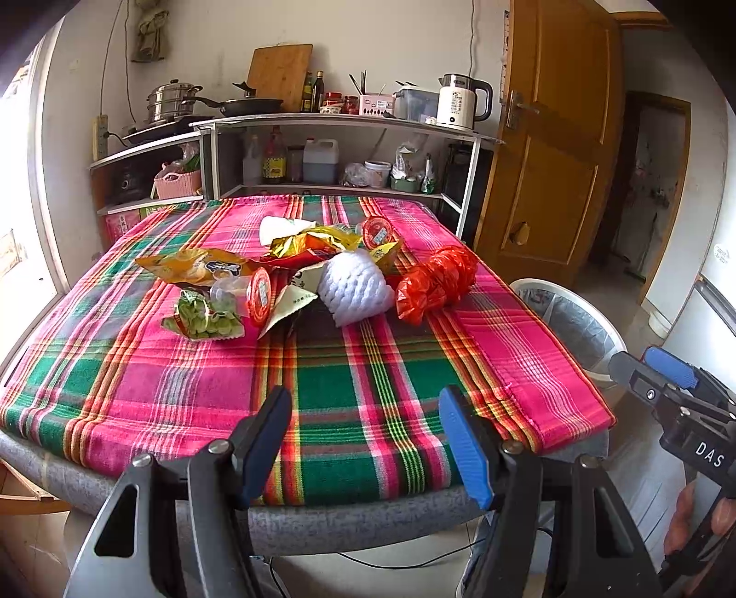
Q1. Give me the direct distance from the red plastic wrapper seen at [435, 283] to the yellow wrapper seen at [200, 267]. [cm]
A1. Measured in 3D, the distance from the red plastic wrapper seen at [435, 283] to the yellow wrapper seen at [200, 267] is 22.2 cm.

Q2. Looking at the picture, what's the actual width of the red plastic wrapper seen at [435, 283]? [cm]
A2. A grasp on the red plastic wrapper seen at [435, 283] requires a jaw opening of about 4.4 cm.

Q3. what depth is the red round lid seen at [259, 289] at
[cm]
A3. Measured from the camera, the red round lid seen at [259, 289] is 20.5 cm away.

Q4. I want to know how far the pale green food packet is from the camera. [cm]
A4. The distance between the lens and the pale green food packet is 18.5 cm.

